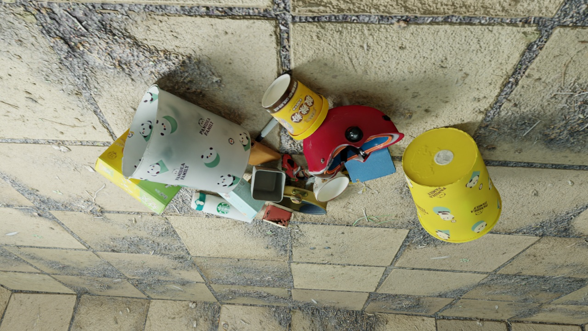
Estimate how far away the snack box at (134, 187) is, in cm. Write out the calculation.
Endpoints: (108, 147), (167, 205)
Real size ≈ 22.2 cm
Size in pixels = sqrt((167 - 108)^2 + (205 - 147)^2) = 83 px
Focal length ≈ 420 px
Distance = focal length * real size / size in pixels = 420 * 22.2 / 83 = 112.3 cm
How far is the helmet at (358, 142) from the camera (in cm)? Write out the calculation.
Endpoints: (308, 171), (392, 122)
Real size ≈ 23.5 cm
Size in pixels = sqrt((392 - 308)^2 + (171 - 122)^2) = 97 px
Distance = focal length * real size / size in pixels = 420 * 23.5 / 97 = 101.8 cm
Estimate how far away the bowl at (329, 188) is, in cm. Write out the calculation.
Endpoints: (313, 184), (348, 184)
Real size ≈ 10.5 cm
Size in pixels = 348 - 313 = 35 px
Distance = focal length * real size / size in pixels = 420 * 10.5 / 35 = 126.0 cm
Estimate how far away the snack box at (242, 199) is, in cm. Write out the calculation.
Endpoints: (220, 193), (251, 219)
Real size ≈ 12.5 cm
Size in pixels = sqrt((251 - 220)^2 + (219 - 193)^2) = 40 px
Distance = focal length * real size / size in pixels = 420 * 12.5 / 40 = 131.2 cm
